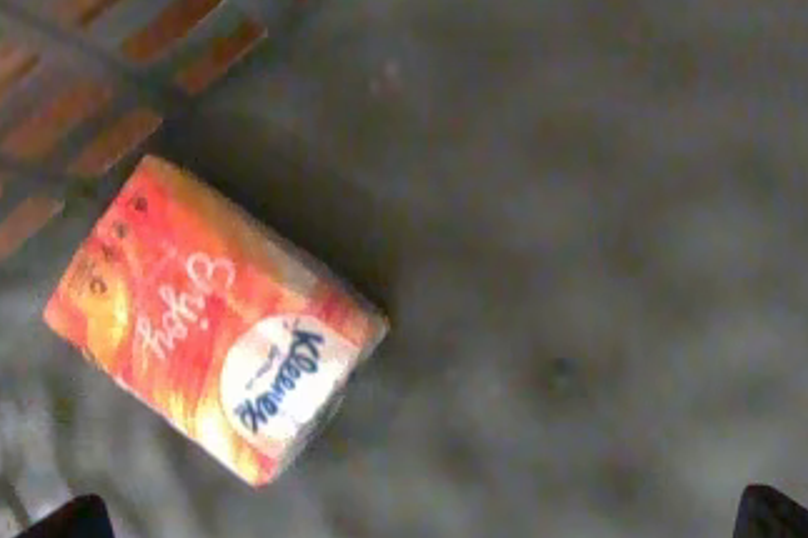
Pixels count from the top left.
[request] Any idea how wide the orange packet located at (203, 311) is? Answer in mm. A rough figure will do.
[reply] Something like 54 millimetres.
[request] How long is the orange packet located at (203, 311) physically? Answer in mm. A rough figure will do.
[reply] I make the orange packet located at (203, 311) about 77 millimetres.
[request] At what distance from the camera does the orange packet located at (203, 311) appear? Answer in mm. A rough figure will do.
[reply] Around 199 millimetres.
